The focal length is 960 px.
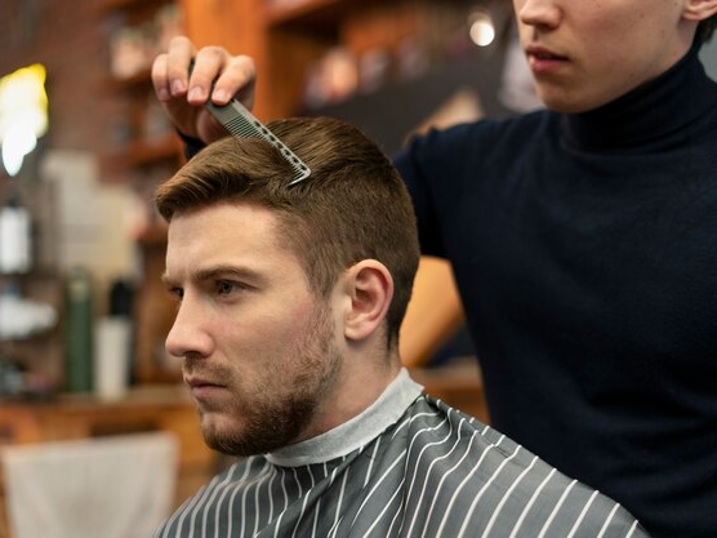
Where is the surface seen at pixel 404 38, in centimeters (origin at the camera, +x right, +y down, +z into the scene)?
(20, -99, 412)

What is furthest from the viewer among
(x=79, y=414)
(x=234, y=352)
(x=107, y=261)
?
(x=107, y=261)

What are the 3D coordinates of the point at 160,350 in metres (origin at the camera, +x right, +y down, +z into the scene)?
(-1.02, 0.42, 4.92)

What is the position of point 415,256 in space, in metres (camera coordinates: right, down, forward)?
(0.08, -0.02, 1.40)

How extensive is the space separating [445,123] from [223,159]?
92.0 inches

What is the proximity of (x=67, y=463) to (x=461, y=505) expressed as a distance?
1.87m

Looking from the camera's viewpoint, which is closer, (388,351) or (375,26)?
(388,351)

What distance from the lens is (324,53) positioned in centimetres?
467

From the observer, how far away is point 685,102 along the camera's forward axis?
137cm

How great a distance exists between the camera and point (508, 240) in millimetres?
1550

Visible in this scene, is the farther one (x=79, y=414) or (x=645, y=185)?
(x=79, y=414)

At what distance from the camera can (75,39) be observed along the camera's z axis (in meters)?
7.42

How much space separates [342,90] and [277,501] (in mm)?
3199

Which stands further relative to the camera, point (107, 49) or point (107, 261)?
point (107, 49)

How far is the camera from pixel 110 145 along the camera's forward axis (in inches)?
278

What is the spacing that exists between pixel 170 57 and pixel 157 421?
2084 mm

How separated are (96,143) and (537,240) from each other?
631cm

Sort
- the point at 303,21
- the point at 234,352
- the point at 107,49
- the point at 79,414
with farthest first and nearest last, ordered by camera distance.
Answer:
1. the point at 107,49
2. the point at 303,21
3. the point at 79,414
4. the point at 234,352

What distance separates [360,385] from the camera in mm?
1320

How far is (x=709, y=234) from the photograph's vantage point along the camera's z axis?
1310mm

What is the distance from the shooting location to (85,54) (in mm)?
7332

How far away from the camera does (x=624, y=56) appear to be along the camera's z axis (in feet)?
4.35

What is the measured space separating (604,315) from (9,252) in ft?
9.37
